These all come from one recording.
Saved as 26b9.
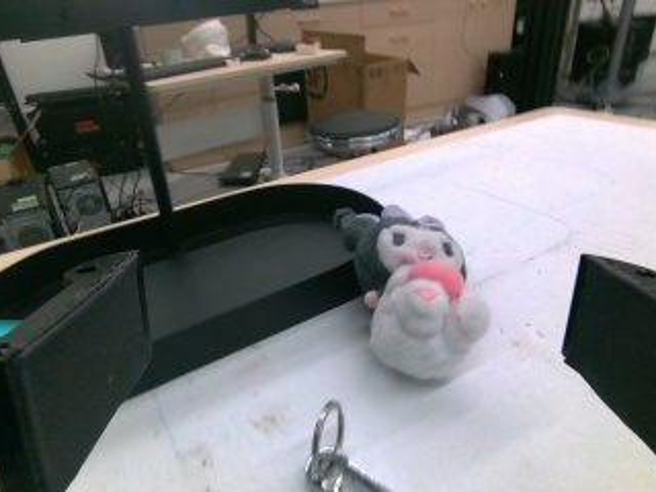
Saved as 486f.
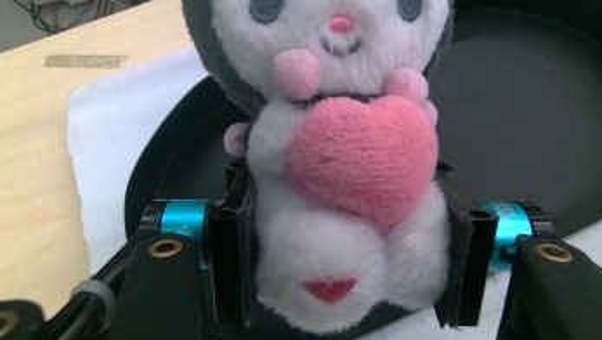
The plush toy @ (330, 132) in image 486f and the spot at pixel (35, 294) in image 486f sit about 237 mm from each other.
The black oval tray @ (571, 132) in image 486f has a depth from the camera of 211 mm.
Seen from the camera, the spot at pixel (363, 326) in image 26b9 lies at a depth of 271 mm.
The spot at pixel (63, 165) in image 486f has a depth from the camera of 251 mm.
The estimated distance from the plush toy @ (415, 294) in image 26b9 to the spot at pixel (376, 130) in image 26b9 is 1252 mm.
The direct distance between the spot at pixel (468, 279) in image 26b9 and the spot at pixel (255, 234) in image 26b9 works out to 178 mm.
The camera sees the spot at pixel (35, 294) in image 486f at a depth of 216 mm.
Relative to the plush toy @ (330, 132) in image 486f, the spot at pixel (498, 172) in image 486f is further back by 148 mm.
